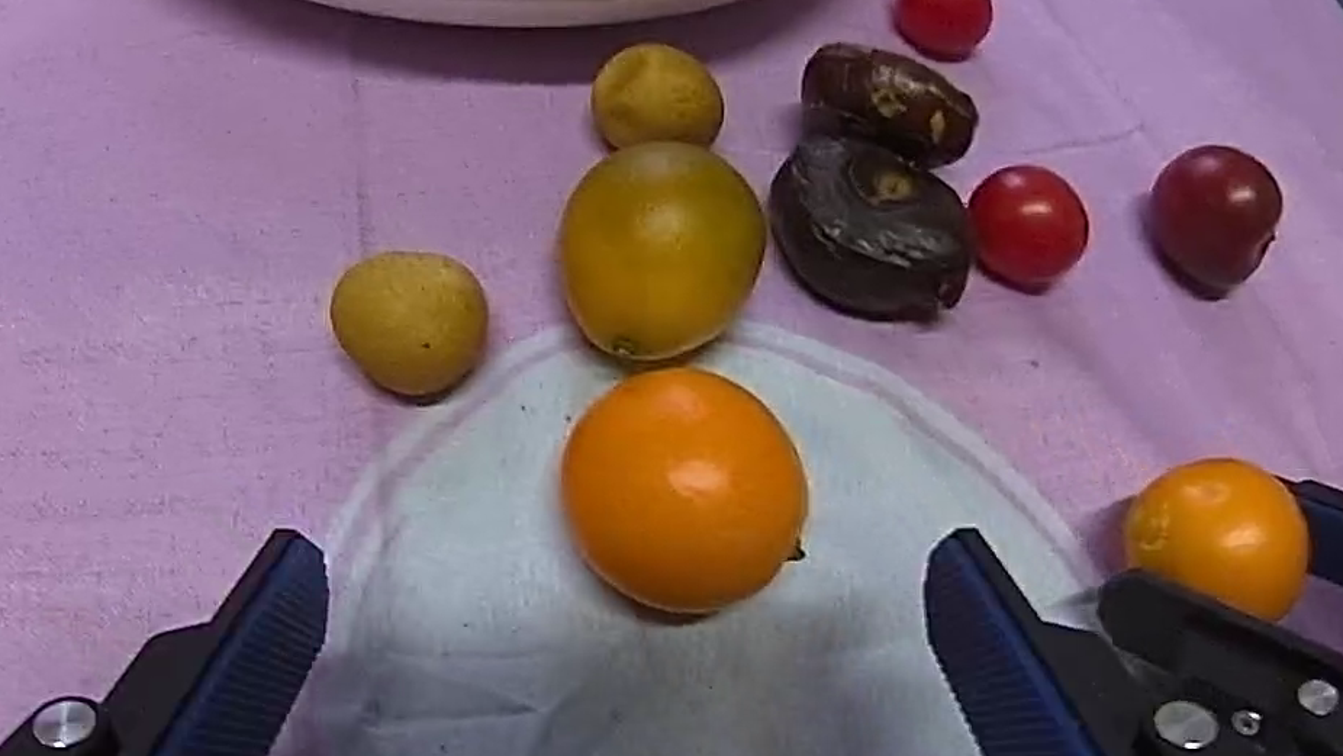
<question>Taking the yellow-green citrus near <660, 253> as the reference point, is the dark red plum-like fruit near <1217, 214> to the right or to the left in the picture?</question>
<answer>right</answer>
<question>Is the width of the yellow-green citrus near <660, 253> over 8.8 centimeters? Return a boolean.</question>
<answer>false</answer>
